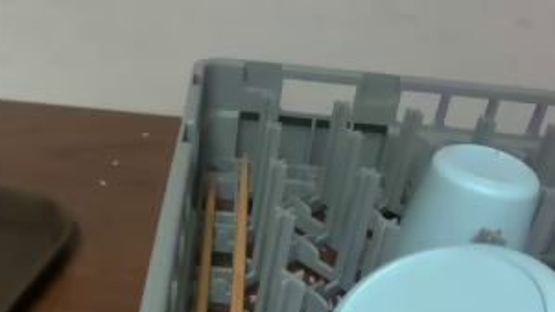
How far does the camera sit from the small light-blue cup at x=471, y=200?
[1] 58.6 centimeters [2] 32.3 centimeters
2
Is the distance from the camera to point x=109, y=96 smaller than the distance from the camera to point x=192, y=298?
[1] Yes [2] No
2
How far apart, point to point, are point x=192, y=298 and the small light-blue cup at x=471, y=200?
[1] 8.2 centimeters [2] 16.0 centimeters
2
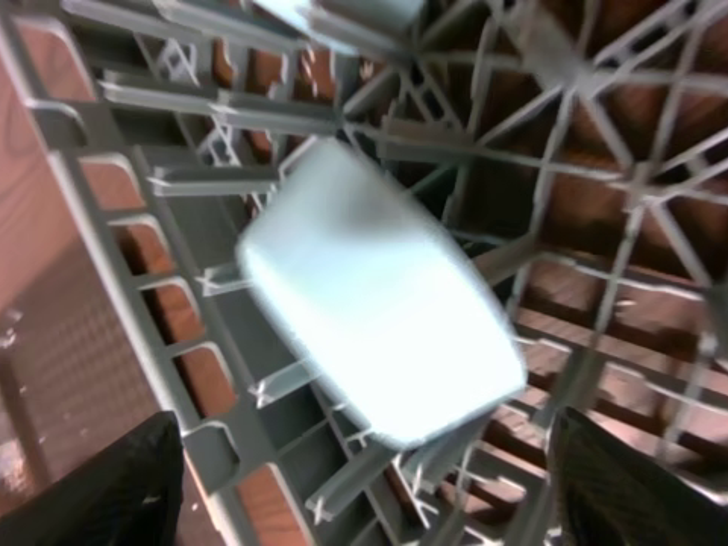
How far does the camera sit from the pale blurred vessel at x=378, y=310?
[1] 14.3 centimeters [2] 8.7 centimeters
1
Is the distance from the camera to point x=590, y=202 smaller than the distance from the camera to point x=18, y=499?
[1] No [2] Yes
2
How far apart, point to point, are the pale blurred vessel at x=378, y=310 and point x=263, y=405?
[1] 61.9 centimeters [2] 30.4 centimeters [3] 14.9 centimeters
3
